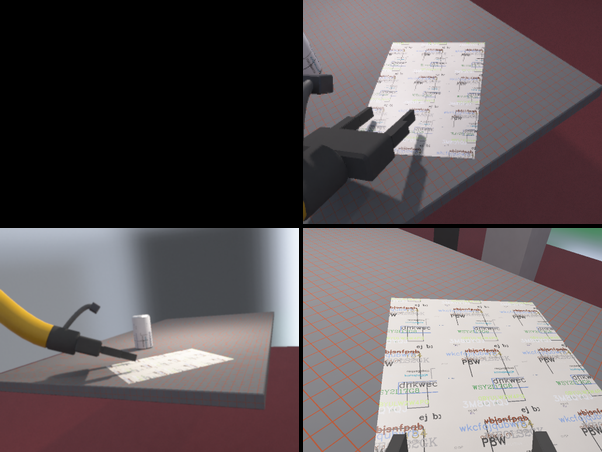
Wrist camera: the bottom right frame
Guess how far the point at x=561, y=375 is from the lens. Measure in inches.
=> 9
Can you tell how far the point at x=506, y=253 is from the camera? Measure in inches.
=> 86
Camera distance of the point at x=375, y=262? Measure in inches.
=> 16
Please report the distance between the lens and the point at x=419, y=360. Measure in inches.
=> 9
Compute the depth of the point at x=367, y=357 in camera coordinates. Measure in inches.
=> 9
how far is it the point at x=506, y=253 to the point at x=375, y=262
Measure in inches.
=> 78
